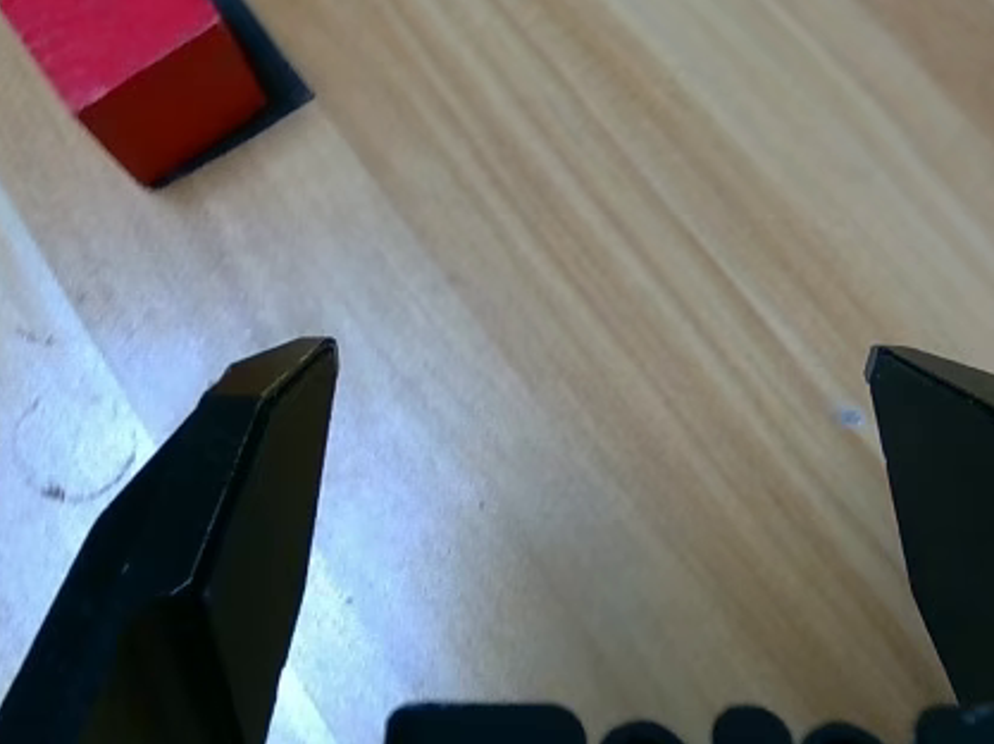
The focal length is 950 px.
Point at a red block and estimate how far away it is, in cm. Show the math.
Position in the image: (141, 56)
Endpoints: (62, 99), (205, 0)
Span in pixels = √((205 - 62)² + (99 - 0)²) = 174 px
Actual span ≈ 3.8 cm
Depth = focal length × actual span / span in pixels = 950 × 3.8 / 174 = 20.7 cm
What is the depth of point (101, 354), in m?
0.228
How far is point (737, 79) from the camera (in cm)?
24.8
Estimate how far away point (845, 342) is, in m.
0.227
